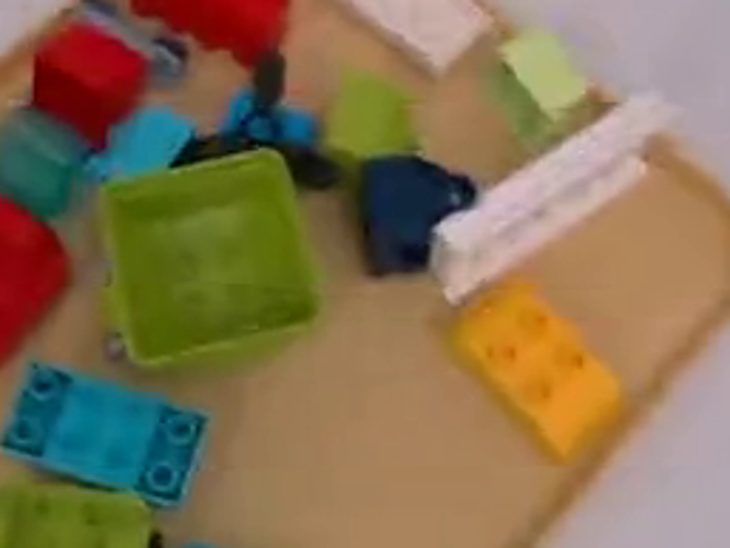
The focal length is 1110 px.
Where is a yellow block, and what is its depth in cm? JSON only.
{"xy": [541, 373], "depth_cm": 37.3}
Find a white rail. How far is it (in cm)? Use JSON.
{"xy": [558, 197], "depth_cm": 37.9}
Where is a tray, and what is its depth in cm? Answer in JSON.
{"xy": [345, 506], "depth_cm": 37.3}
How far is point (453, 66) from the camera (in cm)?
43.8
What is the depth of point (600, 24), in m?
0.45
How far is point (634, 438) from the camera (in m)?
0.39
